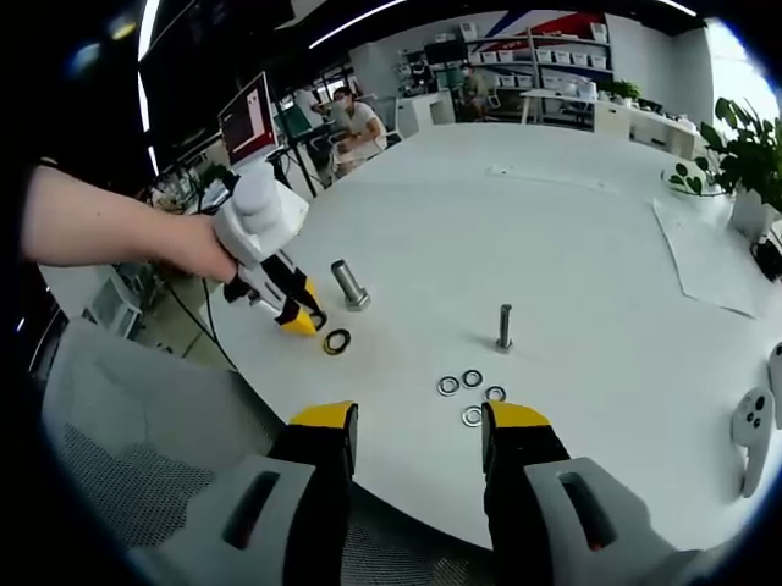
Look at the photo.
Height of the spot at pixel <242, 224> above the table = 6.8 inches
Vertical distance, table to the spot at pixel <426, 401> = 0.0 inches
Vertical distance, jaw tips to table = 3.7 inches
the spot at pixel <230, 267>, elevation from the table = 5.6 inches
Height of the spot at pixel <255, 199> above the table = 7.4 inches
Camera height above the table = 8.8 inches
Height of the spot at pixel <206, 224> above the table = 7.4 inches
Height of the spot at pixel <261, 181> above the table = 7.7 inches
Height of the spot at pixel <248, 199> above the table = 7.5 inches
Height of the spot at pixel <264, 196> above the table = 7.3 inches
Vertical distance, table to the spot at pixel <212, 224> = 7.3 inches
